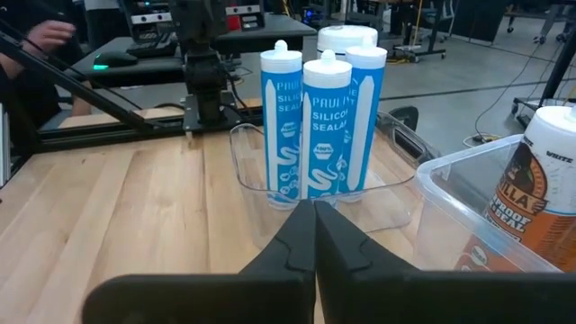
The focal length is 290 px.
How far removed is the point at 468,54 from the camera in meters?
4.511

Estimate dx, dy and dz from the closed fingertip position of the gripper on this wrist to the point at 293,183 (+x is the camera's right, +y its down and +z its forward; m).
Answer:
(0.001, 0.007, 0.304)

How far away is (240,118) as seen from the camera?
26.04 inches

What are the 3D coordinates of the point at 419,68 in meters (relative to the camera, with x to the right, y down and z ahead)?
(1.836, -1.315, 3.973)

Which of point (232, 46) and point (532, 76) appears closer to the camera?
point (232, 46)

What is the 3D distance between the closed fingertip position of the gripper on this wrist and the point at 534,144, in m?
0.171

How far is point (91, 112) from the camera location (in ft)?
2.457

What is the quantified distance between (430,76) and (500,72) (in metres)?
0.961

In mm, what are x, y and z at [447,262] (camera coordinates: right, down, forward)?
(146, 88, 261)

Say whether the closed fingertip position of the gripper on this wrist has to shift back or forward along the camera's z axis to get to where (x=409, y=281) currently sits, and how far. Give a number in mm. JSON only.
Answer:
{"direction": "back", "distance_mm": 71}

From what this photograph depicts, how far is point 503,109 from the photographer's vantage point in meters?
2.774

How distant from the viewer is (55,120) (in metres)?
0.669

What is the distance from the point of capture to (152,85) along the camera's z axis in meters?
0.931

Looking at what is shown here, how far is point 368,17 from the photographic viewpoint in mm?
4844

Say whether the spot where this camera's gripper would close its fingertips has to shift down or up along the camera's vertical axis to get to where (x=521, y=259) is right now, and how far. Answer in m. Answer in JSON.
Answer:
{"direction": "down", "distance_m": 0.040}

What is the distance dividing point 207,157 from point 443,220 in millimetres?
433

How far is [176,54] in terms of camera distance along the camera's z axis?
3.308ft

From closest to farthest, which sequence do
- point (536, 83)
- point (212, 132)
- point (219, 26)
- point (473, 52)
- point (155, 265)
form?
1. point (155, 265)
2. point (219, 26)
3. point (212, 132)
4. point (536, 83)
5. point (473, 52)

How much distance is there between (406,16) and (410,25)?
0.161 m

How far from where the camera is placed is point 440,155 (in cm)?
52.7

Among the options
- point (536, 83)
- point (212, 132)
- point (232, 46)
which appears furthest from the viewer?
point (536, 83)

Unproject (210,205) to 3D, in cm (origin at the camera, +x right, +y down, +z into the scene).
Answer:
(-11.5, 6.2, 44.7)

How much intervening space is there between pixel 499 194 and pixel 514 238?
32 mm

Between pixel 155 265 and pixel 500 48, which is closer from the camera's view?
pixel 155 265

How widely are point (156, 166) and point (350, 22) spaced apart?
5255 millimetres

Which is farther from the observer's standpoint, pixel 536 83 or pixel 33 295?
pixel 536 83

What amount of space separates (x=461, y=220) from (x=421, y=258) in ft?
0.320
